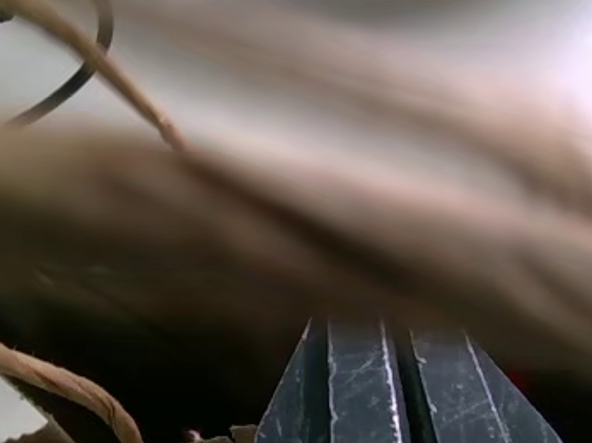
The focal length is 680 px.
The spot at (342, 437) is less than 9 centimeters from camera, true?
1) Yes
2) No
1
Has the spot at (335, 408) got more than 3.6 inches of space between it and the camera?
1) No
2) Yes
1
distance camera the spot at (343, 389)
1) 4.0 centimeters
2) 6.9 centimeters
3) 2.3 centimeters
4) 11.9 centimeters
2
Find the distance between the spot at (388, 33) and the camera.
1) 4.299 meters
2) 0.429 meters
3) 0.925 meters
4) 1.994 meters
2
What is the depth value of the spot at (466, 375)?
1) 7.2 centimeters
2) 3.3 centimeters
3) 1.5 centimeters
1
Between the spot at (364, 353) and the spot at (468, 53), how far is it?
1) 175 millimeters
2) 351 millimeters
2
